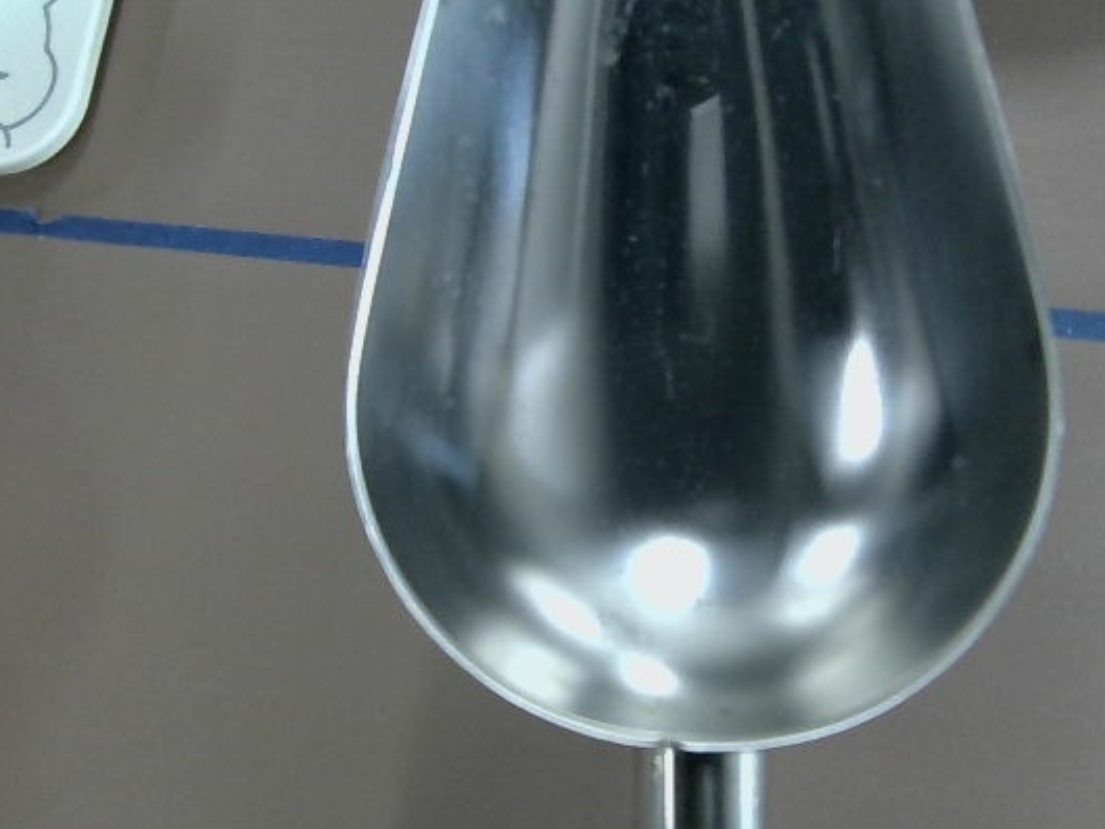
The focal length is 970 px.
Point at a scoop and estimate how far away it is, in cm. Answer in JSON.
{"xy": [700, 412], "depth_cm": 15.4}
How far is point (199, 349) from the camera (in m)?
0.353
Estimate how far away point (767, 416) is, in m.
0.154
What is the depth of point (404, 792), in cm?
32.1
